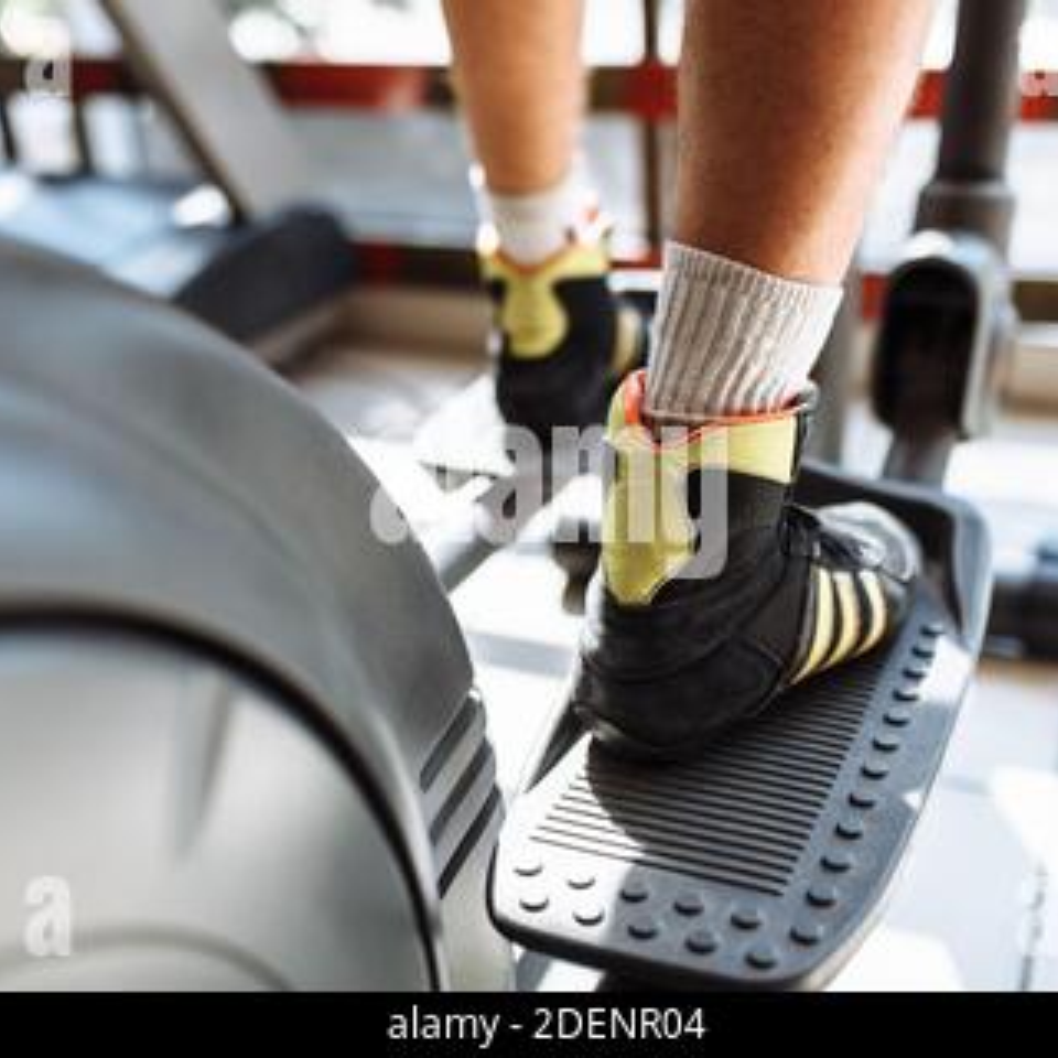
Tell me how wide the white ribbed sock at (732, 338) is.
Probably around 0.093m.

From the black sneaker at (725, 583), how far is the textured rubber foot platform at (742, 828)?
0.109m

